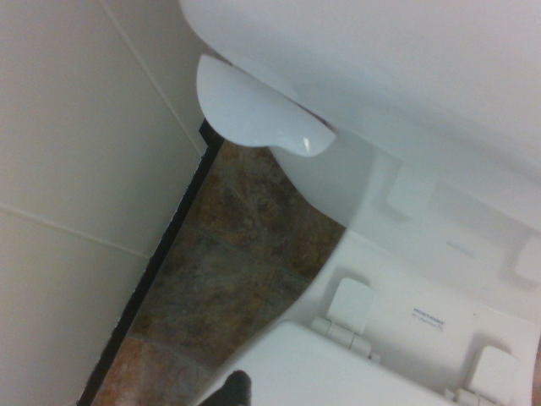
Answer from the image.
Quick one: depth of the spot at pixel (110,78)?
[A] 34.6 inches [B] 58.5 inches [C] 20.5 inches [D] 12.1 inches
C

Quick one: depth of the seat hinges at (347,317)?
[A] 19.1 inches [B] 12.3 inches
A

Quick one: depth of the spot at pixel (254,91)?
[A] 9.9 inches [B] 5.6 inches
A

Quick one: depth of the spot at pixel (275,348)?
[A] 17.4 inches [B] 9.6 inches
A

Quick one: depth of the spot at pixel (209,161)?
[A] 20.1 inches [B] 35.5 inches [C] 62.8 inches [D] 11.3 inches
B

